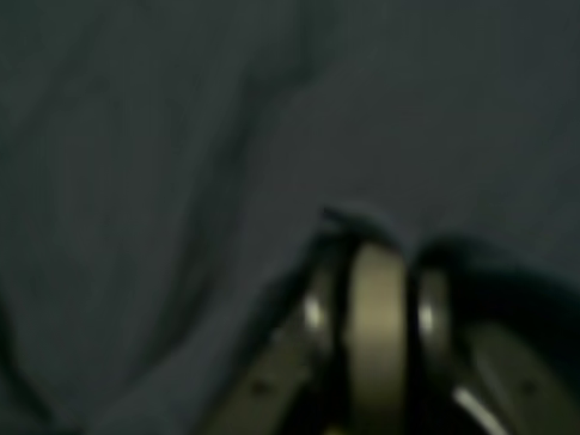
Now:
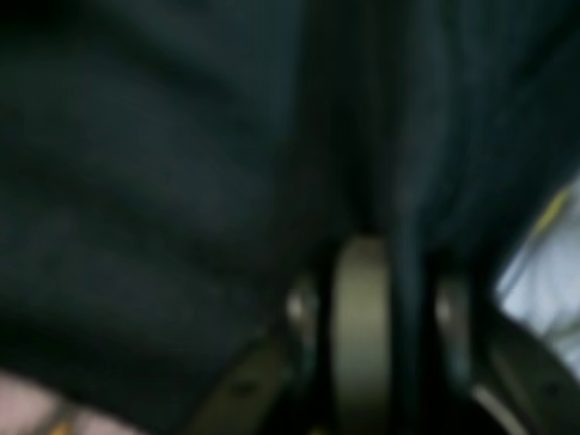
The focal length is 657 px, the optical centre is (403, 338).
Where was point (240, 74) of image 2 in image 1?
out of view
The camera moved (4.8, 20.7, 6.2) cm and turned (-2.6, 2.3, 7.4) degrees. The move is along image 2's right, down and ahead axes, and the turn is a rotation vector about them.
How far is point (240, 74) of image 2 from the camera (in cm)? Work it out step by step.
Same point in image 1: out of view, so can't triangulate
Estimated depth ≈ 12.5 cm
